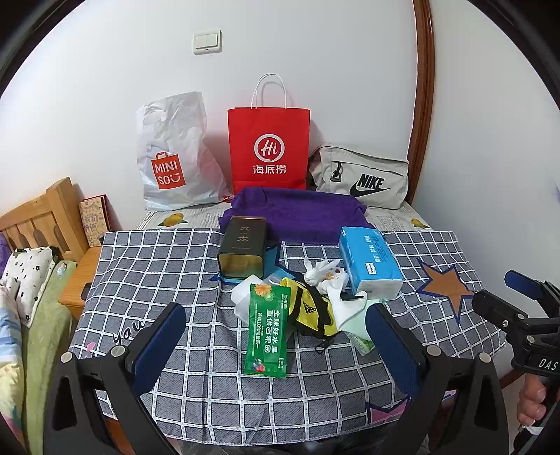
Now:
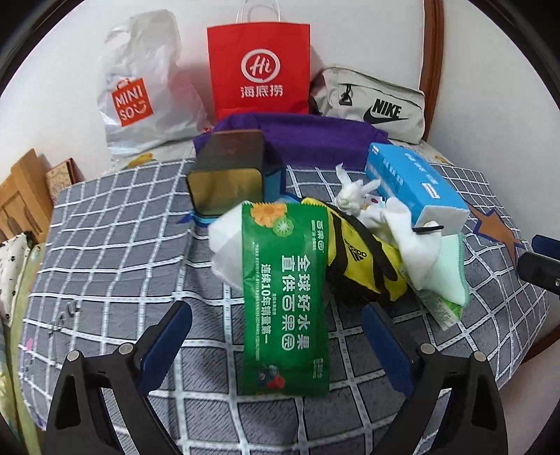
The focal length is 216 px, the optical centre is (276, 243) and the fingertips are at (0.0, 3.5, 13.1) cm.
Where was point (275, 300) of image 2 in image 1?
[262, 329]
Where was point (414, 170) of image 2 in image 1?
[366, 251]
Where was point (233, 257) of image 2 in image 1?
[245, 308]
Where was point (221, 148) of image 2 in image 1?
[237, 234]
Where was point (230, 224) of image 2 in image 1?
[244, 291]
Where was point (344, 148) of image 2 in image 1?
[325, 228]
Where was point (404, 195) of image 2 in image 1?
[353, 270]
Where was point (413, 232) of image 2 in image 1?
[342, 300]
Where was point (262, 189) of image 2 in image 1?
[262, 263]
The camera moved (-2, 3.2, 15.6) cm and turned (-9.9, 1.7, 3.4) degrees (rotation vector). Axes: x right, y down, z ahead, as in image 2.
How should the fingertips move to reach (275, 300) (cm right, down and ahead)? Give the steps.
In image 1: (262, 329)
Lens distortion: small
Without the rotation = (262, 329) rotated by (9.9, -1.7, -3.4) degrees = (260, 289)
Shift in x = 260 - 275 = -15 px
Pixels from centre = 260 - 276 = -16 px
Depth = (focal length * move right - pixels from centre * move ahead) / shift = (216 * (-2) - (-16) * 15.6) / (-15) = (-432 - (-249.6)) / (-15) = -182.4 / (-15) = 12.2 cm
Right of the camera = (x - centre x) * depth / focal length = (275 - 276) * 12.2 / 216 = -0.1 cm
Down from the camera = (y - centre y) * depth / focal length = (300 - 243) * 12.2 / 216 = 3.2 cm
From the fingertips = (right, down, depth) - fingertips = (-0.1, 3.2, 12.2) - (0.0, 3.5, 13.1) = (-0.1, -0.3, -0.9) cm
Between the fingers? yes
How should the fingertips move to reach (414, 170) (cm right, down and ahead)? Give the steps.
In image 1: (366, 251)
Lens distortion: too large to triangulate
Depth ~ 21.6 cm
Right of the camera ~ 17.2 cm
Down from the camera ~ -9.0 cm
From the fingertips = (right, down, depth) - fingertips = (17.2, -9.0, 21.6) - (0.0, 3.5, 13.1) = (17.2, -12.5, 8.5) cm
Between the fingers? no
